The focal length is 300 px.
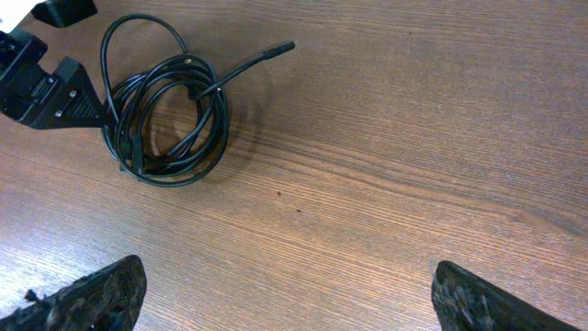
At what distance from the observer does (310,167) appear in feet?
0.977

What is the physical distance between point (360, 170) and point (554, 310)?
182 mm

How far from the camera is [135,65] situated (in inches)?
15.00

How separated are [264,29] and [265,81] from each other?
0.071 m

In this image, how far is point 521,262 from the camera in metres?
0.240

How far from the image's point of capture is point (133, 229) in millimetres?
317

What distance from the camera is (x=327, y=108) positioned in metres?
0.312

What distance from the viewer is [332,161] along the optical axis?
0.295m

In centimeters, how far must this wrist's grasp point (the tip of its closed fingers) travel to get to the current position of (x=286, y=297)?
19.3

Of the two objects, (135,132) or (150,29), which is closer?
(135,132)

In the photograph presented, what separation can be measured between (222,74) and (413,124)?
0.719ft

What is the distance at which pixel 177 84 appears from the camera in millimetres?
338

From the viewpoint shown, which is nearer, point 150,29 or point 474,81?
point 474,81

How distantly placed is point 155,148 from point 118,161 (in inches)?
1.62

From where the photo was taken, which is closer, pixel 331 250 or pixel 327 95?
pixel 331 250

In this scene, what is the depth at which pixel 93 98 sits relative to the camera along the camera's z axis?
284 millimetres

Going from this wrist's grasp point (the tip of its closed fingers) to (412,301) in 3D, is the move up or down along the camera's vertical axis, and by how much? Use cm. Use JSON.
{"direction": "down", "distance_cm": 7.9}

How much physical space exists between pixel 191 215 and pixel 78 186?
15.3 centimetres

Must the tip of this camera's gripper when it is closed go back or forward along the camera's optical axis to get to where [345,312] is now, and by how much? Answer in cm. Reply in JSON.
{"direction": "forward", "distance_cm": 16.1}

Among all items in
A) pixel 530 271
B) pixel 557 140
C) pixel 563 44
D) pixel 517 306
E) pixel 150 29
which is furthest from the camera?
pixel 150 29

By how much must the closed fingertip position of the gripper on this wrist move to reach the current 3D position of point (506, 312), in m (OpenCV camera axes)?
(0.047, -0.003, -0.031)

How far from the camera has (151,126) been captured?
1.145 feet

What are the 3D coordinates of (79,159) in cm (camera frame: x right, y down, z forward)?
(-25.5, -0.6, 35.6)

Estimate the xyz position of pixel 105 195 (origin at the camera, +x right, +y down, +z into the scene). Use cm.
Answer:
(-21.1, 3.5, 33.5)

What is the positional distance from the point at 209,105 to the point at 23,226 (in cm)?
26.7

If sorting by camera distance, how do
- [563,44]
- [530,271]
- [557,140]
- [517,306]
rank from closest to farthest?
1. [517,306]
2. [530,271]
3. [557,140]
4. [563,44]

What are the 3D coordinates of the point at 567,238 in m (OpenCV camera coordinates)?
(0.223, 0.060, 0.239)
